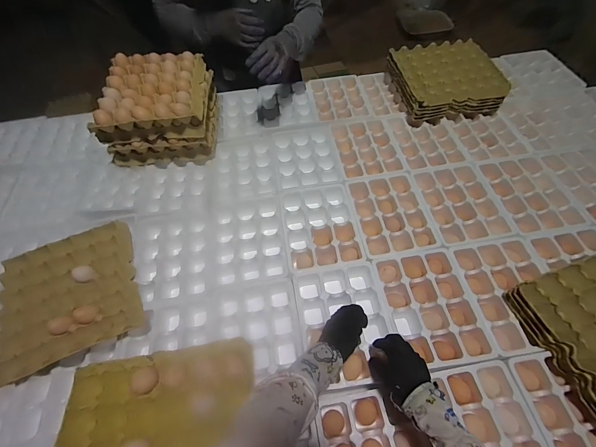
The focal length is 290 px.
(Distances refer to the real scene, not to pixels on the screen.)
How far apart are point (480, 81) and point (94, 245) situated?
3.817 feet

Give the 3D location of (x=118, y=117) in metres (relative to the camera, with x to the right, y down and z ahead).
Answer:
(-0.457, -0.270, 0.743)

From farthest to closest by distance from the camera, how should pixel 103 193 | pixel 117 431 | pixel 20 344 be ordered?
pixel 103 193, pixel 20 344, pixel 117 431

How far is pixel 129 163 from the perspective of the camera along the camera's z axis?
88.6cm

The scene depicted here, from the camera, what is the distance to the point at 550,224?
71.0 cm

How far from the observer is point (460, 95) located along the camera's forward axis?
0.881 metres

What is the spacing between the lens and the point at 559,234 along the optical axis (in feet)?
2.269

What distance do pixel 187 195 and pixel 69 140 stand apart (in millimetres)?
515

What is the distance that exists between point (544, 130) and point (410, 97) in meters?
0.414

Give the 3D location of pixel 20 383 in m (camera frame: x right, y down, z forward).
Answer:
(-0.552, 0.318, 0.579)

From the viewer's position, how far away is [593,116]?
0.936m

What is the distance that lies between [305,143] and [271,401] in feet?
2.376

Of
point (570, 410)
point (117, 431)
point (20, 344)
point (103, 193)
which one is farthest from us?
point (103, 193)

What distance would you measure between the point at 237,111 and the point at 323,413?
0.910 m

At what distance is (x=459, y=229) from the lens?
0.726 metres

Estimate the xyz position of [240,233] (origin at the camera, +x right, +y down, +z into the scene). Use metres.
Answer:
(-0.148, 0.025, 0.746)

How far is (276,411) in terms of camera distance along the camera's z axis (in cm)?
35.6

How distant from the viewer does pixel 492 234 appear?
0.708 m

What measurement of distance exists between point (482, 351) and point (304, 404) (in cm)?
41.8

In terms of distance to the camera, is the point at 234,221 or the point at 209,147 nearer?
the point at 234,221

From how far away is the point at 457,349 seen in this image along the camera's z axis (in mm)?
586

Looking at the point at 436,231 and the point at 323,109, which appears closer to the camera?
the point at 436,231

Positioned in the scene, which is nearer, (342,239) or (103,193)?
(342,239)
